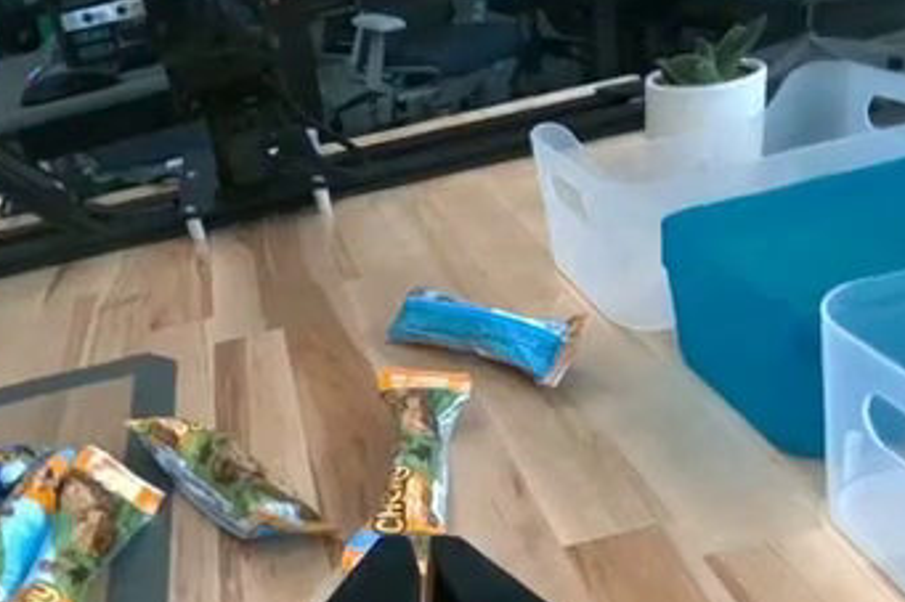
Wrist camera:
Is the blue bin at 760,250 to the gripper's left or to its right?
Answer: right
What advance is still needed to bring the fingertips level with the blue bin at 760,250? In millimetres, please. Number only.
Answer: 318
